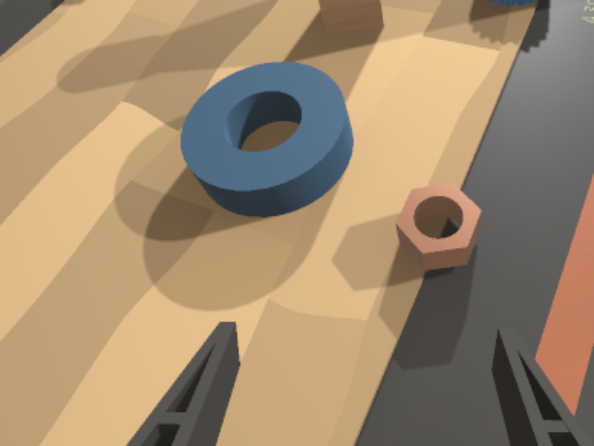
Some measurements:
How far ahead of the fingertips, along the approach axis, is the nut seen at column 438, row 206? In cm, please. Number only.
7.2
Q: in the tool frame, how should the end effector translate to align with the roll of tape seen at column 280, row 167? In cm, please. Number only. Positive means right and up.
-3.3, +1.0
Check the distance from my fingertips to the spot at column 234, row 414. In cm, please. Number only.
6.7
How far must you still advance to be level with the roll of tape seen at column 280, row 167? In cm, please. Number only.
8.1
